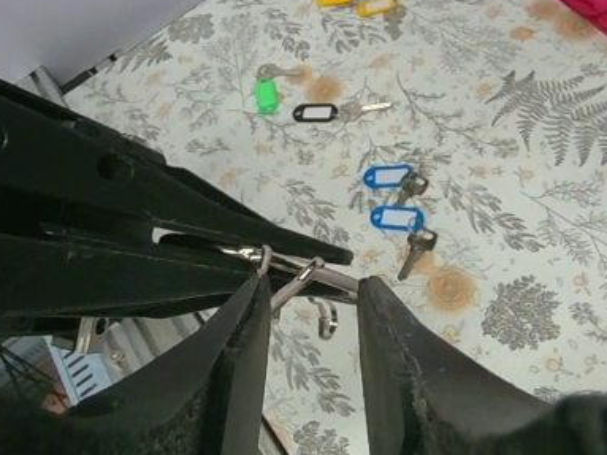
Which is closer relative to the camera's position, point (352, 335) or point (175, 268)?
point (175, 268)

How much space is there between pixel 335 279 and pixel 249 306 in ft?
0.258

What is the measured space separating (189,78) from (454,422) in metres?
0.695

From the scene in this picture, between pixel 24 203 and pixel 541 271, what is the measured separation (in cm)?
42.3

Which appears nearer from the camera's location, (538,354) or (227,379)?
(227,379)

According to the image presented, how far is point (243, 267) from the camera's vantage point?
0.186 m

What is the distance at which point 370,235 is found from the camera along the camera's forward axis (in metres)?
0.551

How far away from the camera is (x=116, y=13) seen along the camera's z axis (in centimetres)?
80.7

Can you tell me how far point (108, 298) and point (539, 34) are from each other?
57.2 centimetres

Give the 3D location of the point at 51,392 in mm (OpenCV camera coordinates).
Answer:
(-242, 158, 602)

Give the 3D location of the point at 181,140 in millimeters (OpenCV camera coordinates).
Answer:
(-131, -94, 671)

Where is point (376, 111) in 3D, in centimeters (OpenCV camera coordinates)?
(7.3, -11.6, 61.8)

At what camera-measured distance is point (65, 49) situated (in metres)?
0.806

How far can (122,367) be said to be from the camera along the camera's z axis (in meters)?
0.552

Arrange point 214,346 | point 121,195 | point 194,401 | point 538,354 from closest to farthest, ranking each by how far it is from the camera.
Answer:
point 194,401 < point 214,346 < point 121,195 < point 538,354

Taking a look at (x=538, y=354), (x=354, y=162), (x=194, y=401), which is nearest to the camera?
(x=194, y=401)

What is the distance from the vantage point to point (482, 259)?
51.2cm

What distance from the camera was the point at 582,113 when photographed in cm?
55.4

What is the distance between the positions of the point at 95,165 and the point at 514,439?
144 mm

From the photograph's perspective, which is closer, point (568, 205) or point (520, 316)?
point (520, 316)

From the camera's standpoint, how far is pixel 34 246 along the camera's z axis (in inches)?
6.14

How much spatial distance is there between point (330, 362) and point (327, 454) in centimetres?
7.1

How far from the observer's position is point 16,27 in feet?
2.468
